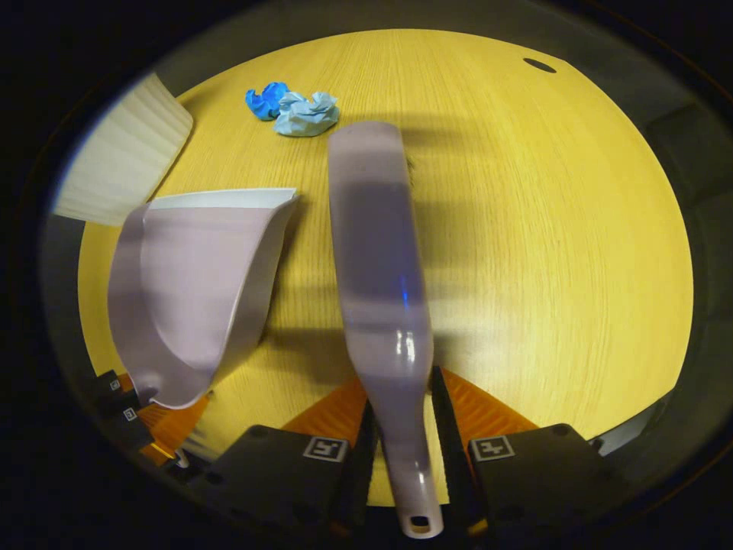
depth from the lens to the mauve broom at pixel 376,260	0.09 metres
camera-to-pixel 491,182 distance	0.14 metres
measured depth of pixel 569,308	0.12 metres
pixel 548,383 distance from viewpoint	0.12 metres
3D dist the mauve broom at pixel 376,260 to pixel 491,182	0.11 metres
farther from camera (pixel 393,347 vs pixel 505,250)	pixel 505,250
